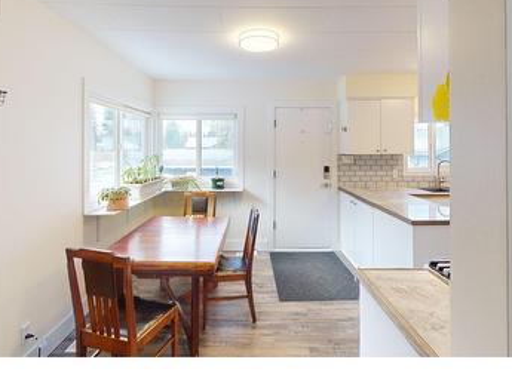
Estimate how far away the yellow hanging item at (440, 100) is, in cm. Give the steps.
Edge pixels: (446, 73), (446, 121)
True size ≈ 13.1 cm
Size in pixels = 121 − 73 = 48 px
Focal length ≈ 330 px
Distance from the camera = focal length × true size / size in pixels = 330 × 13.1 / 48 = 90.1 cm
